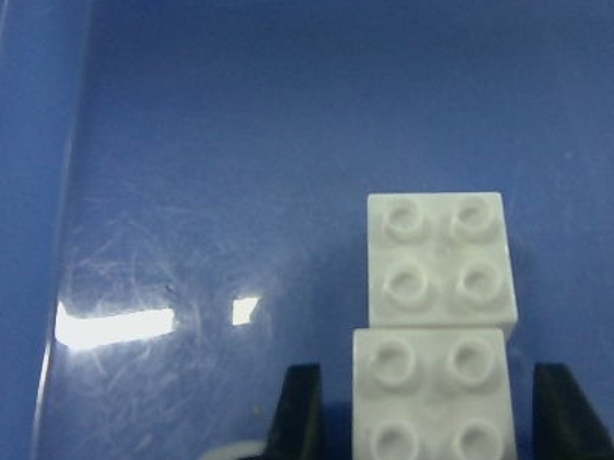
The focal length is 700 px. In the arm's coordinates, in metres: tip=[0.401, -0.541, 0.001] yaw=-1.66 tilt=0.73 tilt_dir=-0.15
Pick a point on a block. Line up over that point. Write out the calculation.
Block: at (434, 442)
Going straight down, the gripper lands at: (426, 404)
Error right in the image ≈ -0.001 m
Error up in the image ≈ -0.012 m
Image right, in the arm's axes = (cos(yaw), sin(yaw)) = (cos(-1.66), sin(-1.66)) = (-0.089, -0.996)
Image up, in the arm's axes = (-sin(yaw), cos(yaw)) = (0.996, -0.089)
Move = error right × image right + error up × image up = -0.001 × (-0.089, -0.996) + (-0.012) × (0.996, -0.089) = (-0.012, 0.002) m
Goal = tip + move = (0.401, -0.541) + (-0.012, 0.002) = (0.389, -0.539) m
Length of the move = √((-0.012)² + 0.002²) = 0.012 m
Lined up before the move (within 0.02 m)? 0.012 < 0.02, so yes
